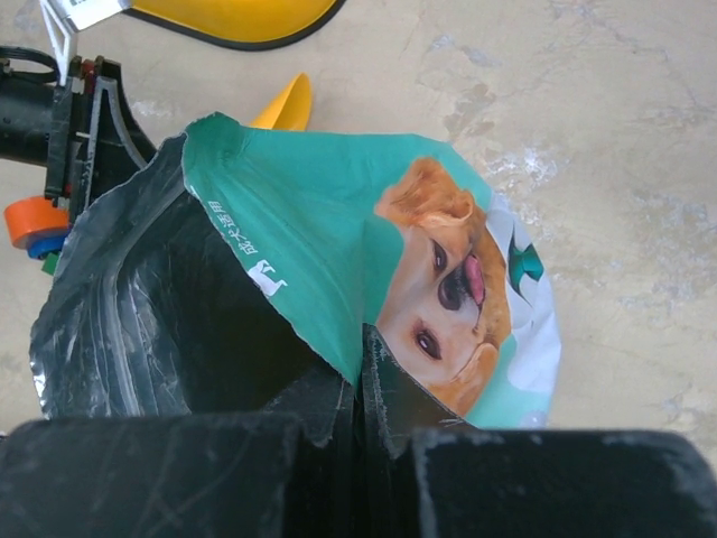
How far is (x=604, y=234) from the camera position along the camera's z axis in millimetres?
461

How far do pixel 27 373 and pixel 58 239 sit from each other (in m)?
0.14

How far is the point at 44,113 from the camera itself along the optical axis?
0.31 m

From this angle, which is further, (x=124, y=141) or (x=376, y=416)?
(x=124, y=141)

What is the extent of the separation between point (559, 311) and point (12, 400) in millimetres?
542

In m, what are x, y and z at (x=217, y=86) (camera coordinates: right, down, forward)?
(-0.142, -0.184, 0.495)

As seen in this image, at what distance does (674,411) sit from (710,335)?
0.260 ft

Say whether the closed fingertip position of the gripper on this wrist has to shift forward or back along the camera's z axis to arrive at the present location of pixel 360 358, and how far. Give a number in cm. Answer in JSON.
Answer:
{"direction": "back", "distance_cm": 3.4}

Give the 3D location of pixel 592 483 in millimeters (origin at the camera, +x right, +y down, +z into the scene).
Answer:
(16, 14, 32)

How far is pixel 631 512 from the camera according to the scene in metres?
0.03

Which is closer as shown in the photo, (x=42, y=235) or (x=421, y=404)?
(x=421, y=404)

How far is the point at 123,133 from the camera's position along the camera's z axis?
31.9 centimetres

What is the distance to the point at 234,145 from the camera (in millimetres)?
127

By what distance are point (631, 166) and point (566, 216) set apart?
80 mm

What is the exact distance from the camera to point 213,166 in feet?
0.38

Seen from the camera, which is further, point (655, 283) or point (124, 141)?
point (655, 283)

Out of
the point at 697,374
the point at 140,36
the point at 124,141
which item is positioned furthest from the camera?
the point at 140,36

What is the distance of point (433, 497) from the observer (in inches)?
1.26

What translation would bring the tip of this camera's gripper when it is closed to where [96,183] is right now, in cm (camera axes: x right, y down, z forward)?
(-17.1, -8.5, 17.2)

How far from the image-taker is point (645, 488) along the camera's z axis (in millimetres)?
31

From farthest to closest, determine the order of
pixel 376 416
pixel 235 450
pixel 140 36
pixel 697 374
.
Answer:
pixel 140 36 → pixel 697 374 → pixel 376 416 → pixel 235 450

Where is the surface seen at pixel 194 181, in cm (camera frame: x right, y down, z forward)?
(-3.7, -2.0, 11.0)

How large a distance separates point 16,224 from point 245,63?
0.866 feet

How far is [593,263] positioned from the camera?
45.9 cm

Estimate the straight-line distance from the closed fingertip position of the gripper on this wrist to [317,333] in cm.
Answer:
5.3

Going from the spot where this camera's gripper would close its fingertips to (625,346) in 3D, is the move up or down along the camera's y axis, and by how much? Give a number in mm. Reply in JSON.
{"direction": "down", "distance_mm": 45}

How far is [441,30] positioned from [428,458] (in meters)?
0.52
